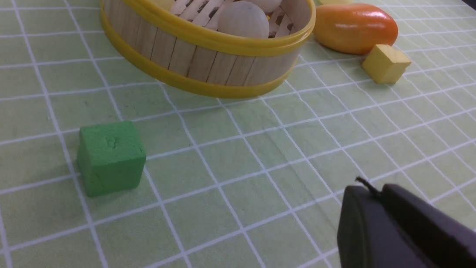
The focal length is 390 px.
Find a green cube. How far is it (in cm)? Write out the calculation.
Location: (112, 153)
Edge pixels: (78, 164), (144, 149)
Size in pixels = √((144 - 78)² + (164 - 149)²) = 68 px
Real size ≈ 4.6 cm
Distance from the camera = focal length · real size / size in pixels = 390 · 4.6 / 68 = 26.4 cm
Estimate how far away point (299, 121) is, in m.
0.385
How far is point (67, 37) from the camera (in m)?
0.364
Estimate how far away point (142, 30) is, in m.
0.342
